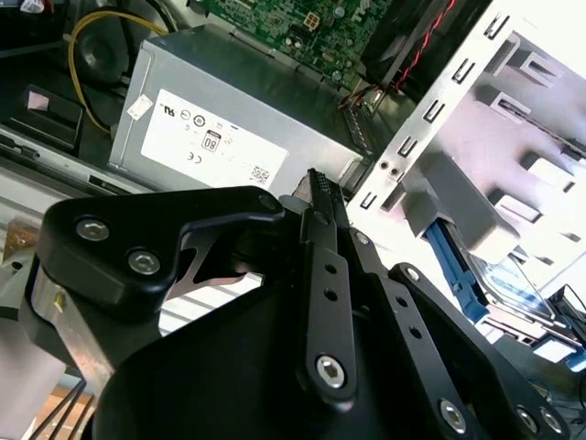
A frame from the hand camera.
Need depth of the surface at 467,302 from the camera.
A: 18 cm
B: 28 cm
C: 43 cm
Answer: B
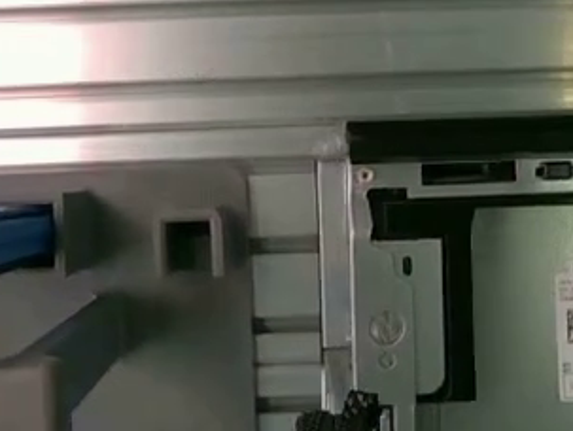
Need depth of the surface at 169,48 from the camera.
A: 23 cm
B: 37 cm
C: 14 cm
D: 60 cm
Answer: B
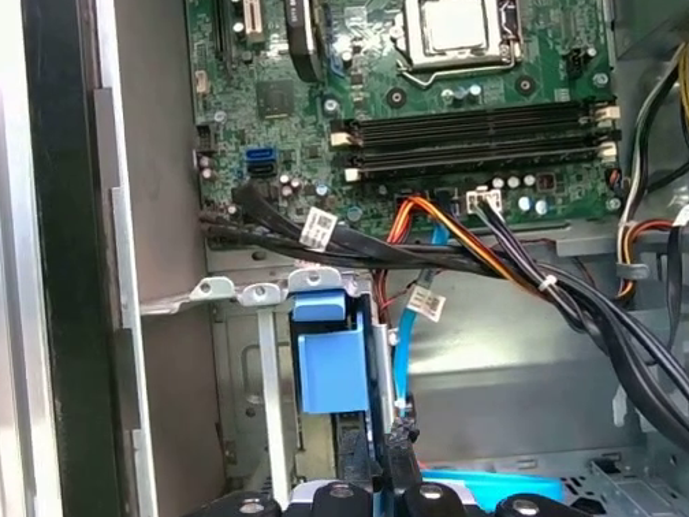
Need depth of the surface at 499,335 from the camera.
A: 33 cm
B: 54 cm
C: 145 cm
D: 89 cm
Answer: A
